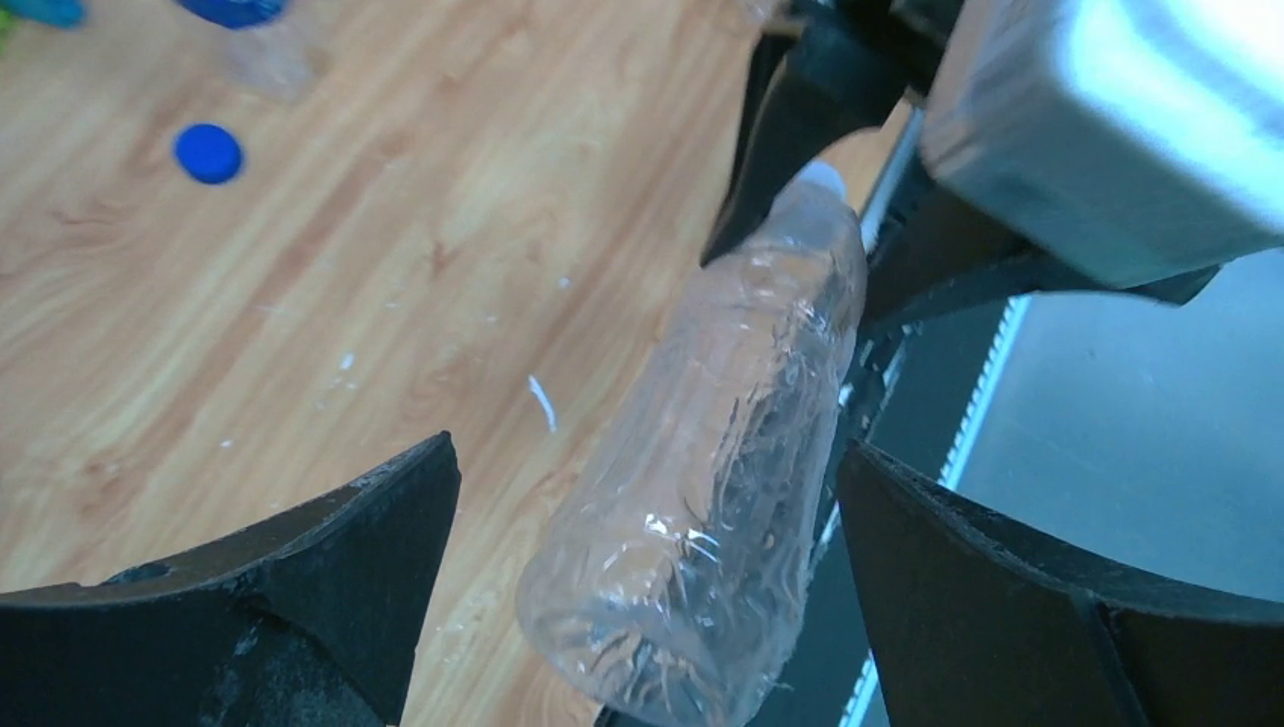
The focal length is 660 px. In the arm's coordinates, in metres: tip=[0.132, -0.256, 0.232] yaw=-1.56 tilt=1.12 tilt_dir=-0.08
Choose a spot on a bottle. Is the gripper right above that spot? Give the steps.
Bottle: at (688, 492)
Spot straight below the gripper: (577, 487)
Offset right in the image ≈ 0.011 m
Offset up in the image ≈ -0.010 m
Image right, in the arm's axes = (cos(yaw), sin(yaw)) = (cos(-1.56), sin(-1.56)) = (0.011, -1.000)
Image up, in the arm's axes = (-sin(yaw), cos(yaw)) = (1.000, 0.011)
Move = offset right × image right + offset up × image up = 0.011 × (0.011, -1.000) + (-0.010) × (1.000, 0.011) = (-0.010, -0.011) m
Goal = tip + move = (0.132, -0.256) + (-0.010, -0.011) = (0.122, -0.267) m
Distance to move = √((-0.010)² + (-0.011)²) = 0.015 m
Lined up (within 0.02 m)? 0.015 < 0.02, so yes
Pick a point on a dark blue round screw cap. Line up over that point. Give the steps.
Dark blue round screw cap: at (206, 150)
Spot straight below the gripper: (577, 487)
Offset right in the image ≈ -0.202 m
Offset up in the image ≈ 0.170 m
Image right, in the arm's axes = (cos(yaw), sin(yaw)) = (cos(-1.56), sin(-1.56)) = (0.011, -1.000)
Image up, in the arm's axes = (-sin(yaw), cos(yaw)) = (1.000, 0.011)
Move = offset right × image right + offset up × image up = -0.202 × (0.011, -1.000) + 0.170 × (1.000, 0.011) = (0.168, 0.204) m
Goal = tip + move = (0.132, -0.256) + (0.168, 0.204) = (0.300, -0.052) m
Distance to move = √(0.168² + 0.204²) = 0.264 m
Lined up before the move (within 0.02 m)? 0.264 ≥ 0.02, so no
